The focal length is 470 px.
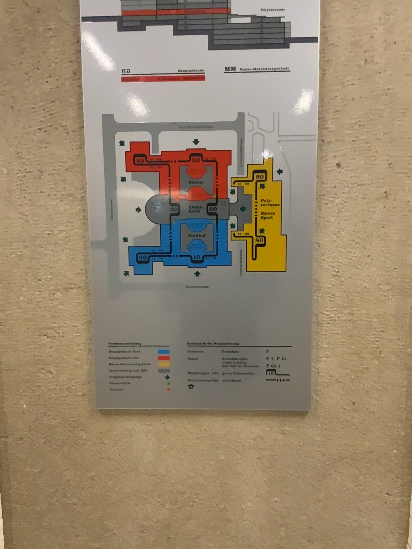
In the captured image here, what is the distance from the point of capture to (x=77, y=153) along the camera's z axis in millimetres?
872

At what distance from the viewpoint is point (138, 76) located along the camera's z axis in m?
0.84

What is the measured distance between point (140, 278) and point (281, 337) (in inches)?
11.4

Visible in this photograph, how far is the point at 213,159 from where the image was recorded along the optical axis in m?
0.85

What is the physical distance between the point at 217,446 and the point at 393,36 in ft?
2.75

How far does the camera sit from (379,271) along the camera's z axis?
880mm

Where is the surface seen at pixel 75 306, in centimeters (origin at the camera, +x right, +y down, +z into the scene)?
(-26, 6, 91)

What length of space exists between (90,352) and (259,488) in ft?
1.43

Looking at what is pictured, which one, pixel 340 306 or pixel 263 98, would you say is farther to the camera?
pixel 340 306

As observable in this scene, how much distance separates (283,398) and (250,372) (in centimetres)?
8

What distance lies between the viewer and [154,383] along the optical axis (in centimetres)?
92

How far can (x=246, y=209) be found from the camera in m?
0.86

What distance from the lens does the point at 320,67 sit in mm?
834

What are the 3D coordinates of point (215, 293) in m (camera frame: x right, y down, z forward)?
(0.02, 0.04, 0.89)

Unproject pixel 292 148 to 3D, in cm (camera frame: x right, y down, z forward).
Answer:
(16, -23, 85)

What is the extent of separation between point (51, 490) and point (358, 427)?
2.09 ft

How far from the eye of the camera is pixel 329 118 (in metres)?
0.85

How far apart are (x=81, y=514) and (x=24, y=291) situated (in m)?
0.48

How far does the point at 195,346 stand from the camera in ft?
2.96

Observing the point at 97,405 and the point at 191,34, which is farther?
the point at 97,405
